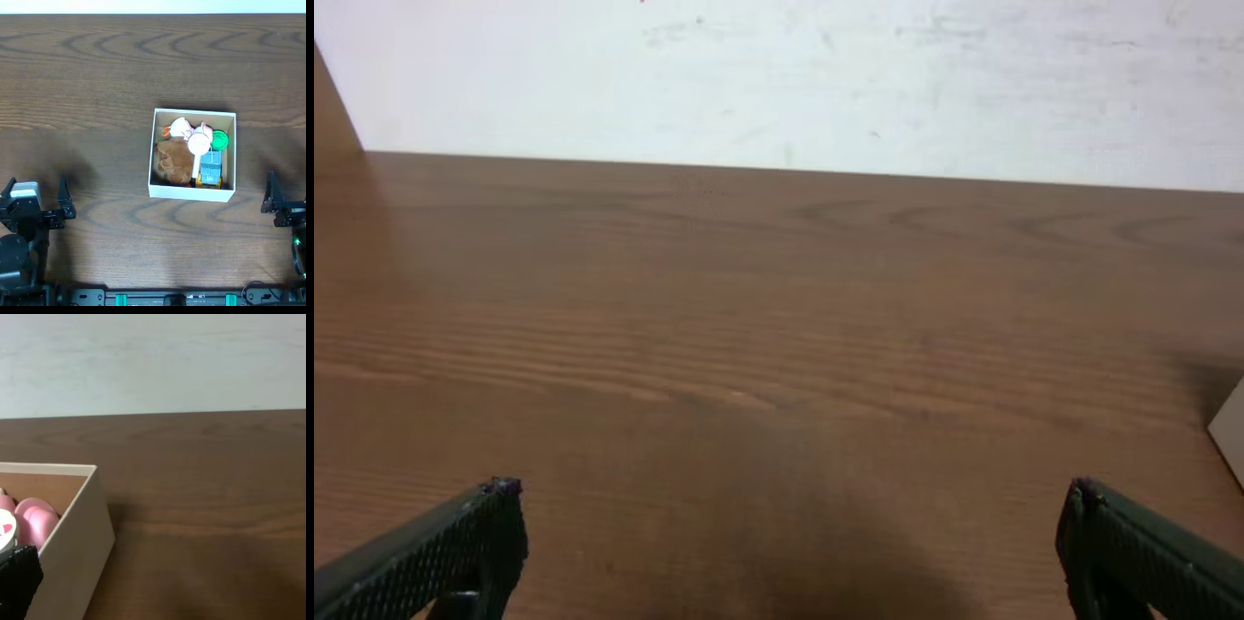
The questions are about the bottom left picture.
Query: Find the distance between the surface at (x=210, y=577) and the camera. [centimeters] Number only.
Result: 27.5
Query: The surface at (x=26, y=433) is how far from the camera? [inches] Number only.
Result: 23.8
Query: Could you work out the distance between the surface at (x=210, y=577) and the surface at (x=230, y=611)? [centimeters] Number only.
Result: 3.7
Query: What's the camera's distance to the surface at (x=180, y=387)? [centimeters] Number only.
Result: 58.2
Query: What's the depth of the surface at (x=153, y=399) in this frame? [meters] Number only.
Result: 0.605
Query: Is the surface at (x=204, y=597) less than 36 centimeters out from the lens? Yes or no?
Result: yes
